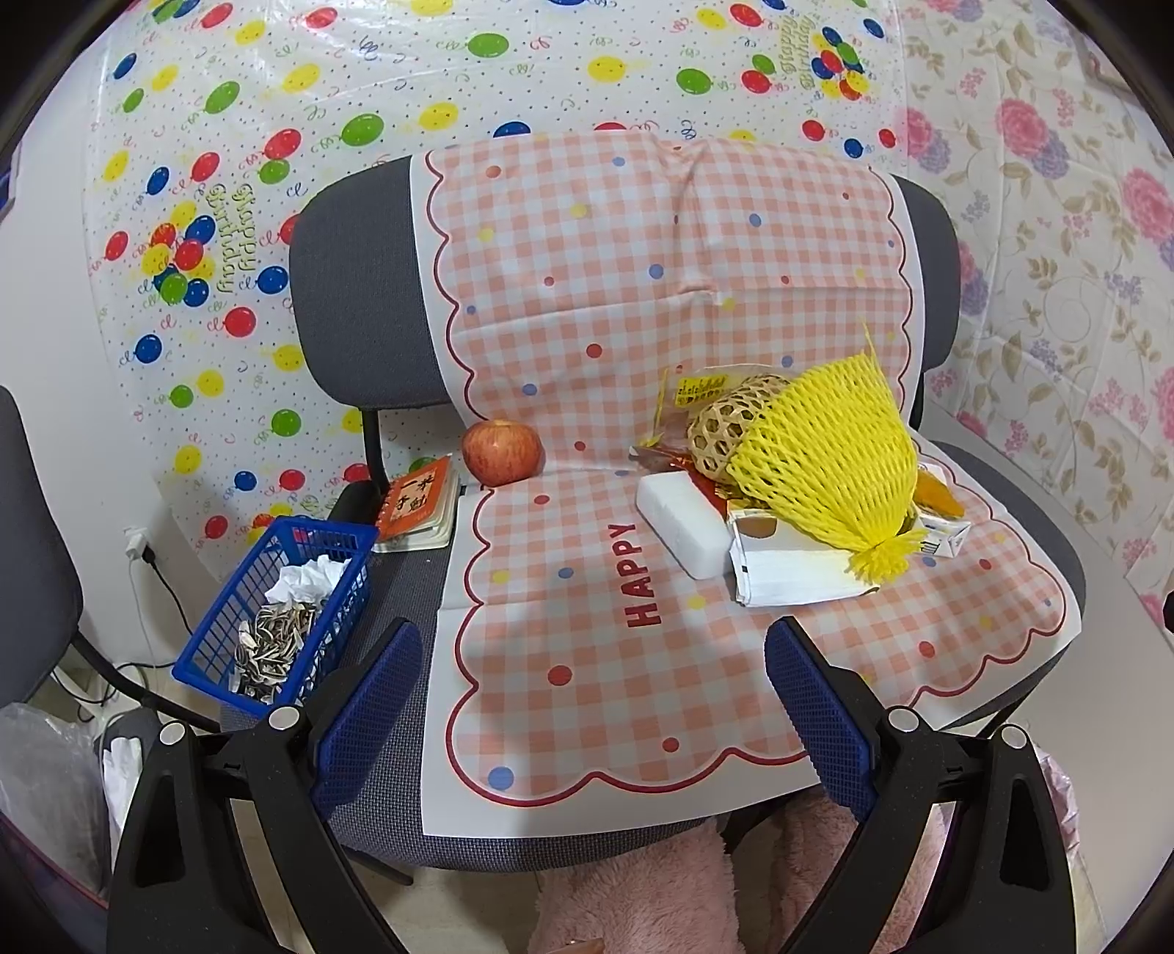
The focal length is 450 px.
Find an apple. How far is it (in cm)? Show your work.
Position in the image: (503, 452)
Edge pixels: (464, 461), (539, 440)
Apparent size = sqrt((539 - 464)^2 + (461 - 440)^2) = 78 px
True size: about 7.9 cm
Depth = focal length * true size / apparent size = 450 * 7.9 / 78 = 45.6 cm
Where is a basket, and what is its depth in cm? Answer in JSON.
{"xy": [295, 541], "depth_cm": 32.3}
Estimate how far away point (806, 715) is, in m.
0.08
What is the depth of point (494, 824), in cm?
19.9
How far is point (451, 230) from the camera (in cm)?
36.9
